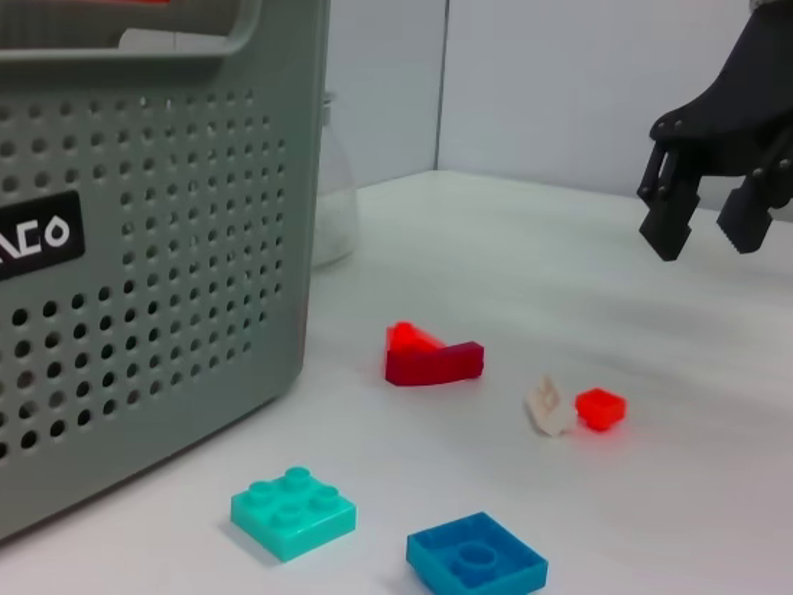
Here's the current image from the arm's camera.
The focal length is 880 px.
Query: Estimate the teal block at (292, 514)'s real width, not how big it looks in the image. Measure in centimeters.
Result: 3.3 centimeters.
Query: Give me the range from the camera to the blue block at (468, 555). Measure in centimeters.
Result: 28.0 centimeters.
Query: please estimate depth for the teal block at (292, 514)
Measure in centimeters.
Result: 29.2 centimeters.
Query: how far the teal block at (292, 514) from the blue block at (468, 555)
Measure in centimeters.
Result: 5.8 centimeters.
